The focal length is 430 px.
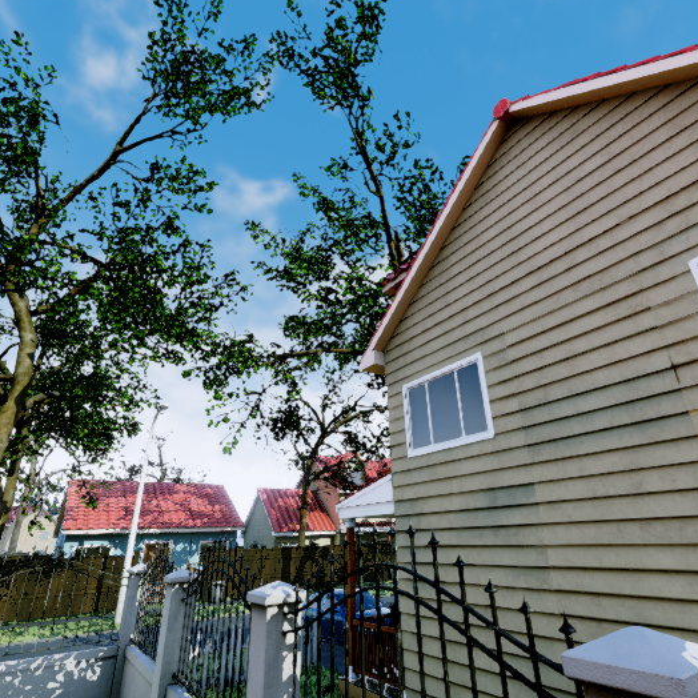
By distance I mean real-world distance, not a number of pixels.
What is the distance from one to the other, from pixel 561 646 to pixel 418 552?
2.56 meters

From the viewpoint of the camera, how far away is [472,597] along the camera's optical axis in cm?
621

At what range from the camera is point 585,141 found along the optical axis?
606 centimetres

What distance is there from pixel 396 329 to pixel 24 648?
56.0ft

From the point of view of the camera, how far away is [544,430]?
18.9 ft

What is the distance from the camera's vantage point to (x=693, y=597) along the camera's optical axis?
13.5 ft

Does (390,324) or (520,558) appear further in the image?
(390,324)

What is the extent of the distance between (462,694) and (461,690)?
0.15ft

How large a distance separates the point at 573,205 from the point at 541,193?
674mm

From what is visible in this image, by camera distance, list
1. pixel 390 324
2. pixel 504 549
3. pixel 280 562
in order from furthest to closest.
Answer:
pixel 280 562, pixel 390 324, pixel 504 549

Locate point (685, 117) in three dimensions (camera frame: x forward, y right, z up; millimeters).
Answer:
(4974, 4096, 2814)

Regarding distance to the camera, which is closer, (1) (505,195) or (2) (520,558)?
(2) (520,558)

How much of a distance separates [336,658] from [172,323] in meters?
11.9

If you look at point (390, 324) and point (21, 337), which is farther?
point (21, 337)

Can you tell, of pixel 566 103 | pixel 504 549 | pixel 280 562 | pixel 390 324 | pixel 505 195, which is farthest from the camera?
pixel 280 562

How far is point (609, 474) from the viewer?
4.97 meters

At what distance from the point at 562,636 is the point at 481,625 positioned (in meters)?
1.25

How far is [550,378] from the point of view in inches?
229

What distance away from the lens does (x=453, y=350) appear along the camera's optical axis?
24.6 feet

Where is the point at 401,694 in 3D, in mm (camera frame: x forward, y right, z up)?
(2635, 323, -2083)

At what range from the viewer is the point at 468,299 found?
293 inches

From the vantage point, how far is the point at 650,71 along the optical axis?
5.17 metres

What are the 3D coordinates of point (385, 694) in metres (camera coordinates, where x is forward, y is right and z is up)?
(7.35, 0.63, -5.80)
